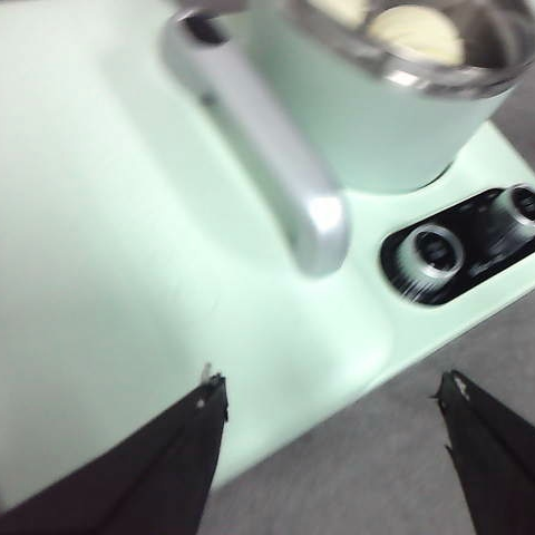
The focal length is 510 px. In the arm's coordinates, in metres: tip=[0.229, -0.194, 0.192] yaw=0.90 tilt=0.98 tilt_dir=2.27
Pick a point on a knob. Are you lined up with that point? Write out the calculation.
Knob: pixel (430, 255)
Spot straight below the gripper: (247, 507)
Error right in the picture: about 0.078 m
Error up in the picture: about 0.116 m
Picture right, in the arm's axes = (cos(yaw), sin(yaw)) = (cos(0.90), sin(0.90)) = (0.622, 0.783)
Picture up, in the arm's axes = (-sin(yaw), cos(yaw)) = (-0.783, 0.622)
Move = error right * picture right + error up * picture up = 0.078 * (0.622, 0.783) + 0.116 * (-0.783, 0.622) = (-0.042, 0.133) m
Target = tip + move = (0.229, -0.194) + (-0.042, 0.133) = (0.187, -0.061) m
Distance to move = sqrt((-0.042)^2 + 0.133^2) = 0.139 m
Lined up (within 0.02 m)? 0.139 >= 0.02, so no
